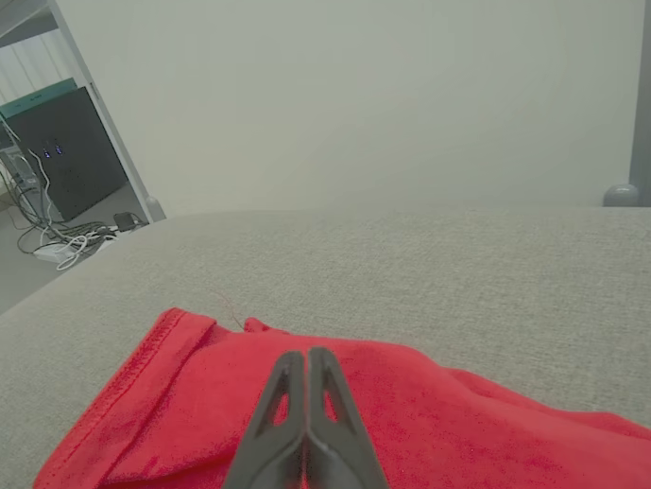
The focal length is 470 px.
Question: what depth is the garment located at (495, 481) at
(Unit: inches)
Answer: Measured from the camera, the garment located at (495, 481) is 4.7 inches away.

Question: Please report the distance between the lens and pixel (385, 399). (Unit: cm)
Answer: Pixel (385, 399) appears at a camera distance of 14.0 centimeters.

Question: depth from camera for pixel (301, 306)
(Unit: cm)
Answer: From the lens, pixel (301, 306) is about 30.8 centimeters away.

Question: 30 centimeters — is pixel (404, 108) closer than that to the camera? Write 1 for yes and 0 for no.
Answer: 0

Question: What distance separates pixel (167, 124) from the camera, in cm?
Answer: Looking through the camera, pixel (167, 124) is about 99.4 centimeters away.

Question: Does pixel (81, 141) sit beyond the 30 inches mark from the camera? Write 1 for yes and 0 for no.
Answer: 1

